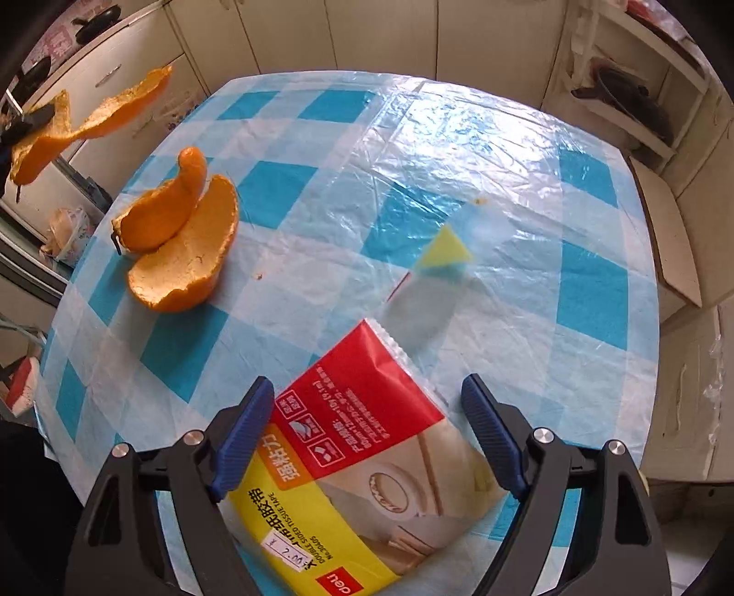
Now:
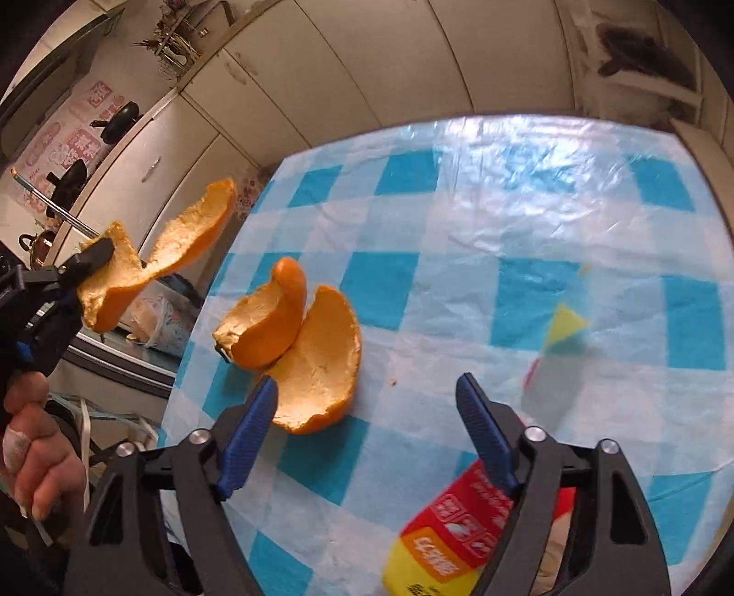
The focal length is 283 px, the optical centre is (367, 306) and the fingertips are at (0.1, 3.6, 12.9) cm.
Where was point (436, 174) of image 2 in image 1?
[359, 110]
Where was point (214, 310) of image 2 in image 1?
[122, 206]
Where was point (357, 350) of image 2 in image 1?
[230, 234]
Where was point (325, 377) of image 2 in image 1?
[199, 266]
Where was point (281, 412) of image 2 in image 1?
[146, 287]
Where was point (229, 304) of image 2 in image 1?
[135, 198]
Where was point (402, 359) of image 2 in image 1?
[273, 256]
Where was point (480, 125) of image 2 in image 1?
[421, 83]
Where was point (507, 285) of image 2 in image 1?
[393, 207]
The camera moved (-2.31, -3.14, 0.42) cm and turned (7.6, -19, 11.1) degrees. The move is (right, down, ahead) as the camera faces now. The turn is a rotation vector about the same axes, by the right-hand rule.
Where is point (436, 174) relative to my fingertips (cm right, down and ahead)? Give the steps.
In image 1: (359, 110)
Lens distortion: too large to triangulate
Estimated depth: about 20.4 cm
Right of the camera: about 5.5 cm
Down from the camera: about -10.6 cm
Offset = (right, down, depth) - fingertips = (5.5, -10.6, 20.4) - (0.1, 3.6, 12.9) = (5.4, -14.2, 7.5) cm
Would the fingertips close on that exact spot? no
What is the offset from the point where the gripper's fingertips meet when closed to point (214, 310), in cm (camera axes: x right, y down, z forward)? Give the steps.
In image 1: (122, 206)
Lens distortion: too large to triangulate
Estimated depth: about 26.9 cm
Right of the camera: about -16.2 cm
Down from the camera: about 0.4 cm
Offset = (right, down, depth) - fingertips = (-16.2, 0.4, 26.9) - (0.1, 3.6, 12.9) = (-16.3, -3.2, 14.0) cm
Would the fingertips close on that exact spot? no
